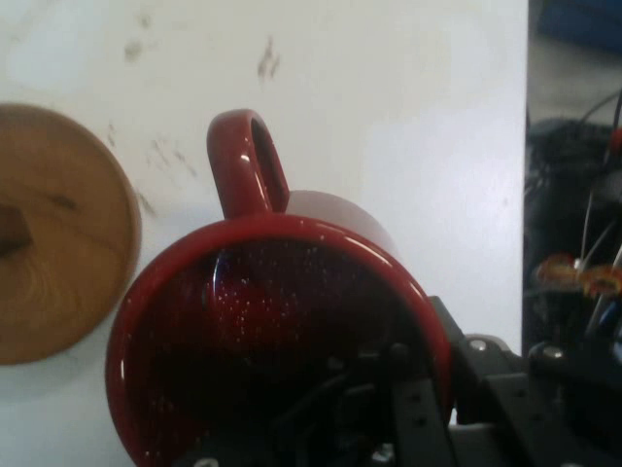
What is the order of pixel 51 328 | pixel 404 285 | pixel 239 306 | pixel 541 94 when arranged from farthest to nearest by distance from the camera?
pixel 541 94 > pixel 51 328 > pixel 239 306 > pixel 404 285

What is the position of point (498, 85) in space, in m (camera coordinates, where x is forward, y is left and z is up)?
(0.358, -0.113, 0.089)

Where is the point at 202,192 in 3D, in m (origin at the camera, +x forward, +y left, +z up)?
(0.353, 0.066, 0.024)

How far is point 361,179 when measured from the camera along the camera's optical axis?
0.353 meters

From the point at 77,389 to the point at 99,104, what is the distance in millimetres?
169

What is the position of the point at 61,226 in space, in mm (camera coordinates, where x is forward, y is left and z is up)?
(338, 142, 4)

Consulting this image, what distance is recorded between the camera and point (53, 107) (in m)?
0.357

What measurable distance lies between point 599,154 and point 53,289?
2.074 feet

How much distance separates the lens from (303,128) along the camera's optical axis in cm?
35.5

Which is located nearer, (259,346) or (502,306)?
(259,346)

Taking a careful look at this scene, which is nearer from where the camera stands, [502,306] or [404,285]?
[404,285]

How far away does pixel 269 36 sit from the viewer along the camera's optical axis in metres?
0.360

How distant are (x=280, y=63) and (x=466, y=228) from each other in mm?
150

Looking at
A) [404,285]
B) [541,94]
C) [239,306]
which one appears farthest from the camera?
[541,94]

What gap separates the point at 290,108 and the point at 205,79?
0.178ft

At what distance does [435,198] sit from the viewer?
352 millimetres

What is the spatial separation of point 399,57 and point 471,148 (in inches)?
2.77

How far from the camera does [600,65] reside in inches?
32.47

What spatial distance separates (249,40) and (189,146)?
0.075m

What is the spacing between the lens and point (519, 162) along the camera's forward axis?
1.163 ft

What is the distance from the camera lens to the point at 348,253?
0.149 metres

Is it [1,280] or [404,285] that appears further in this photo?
[1,280]

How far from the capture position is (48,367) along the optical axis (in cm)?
34.3
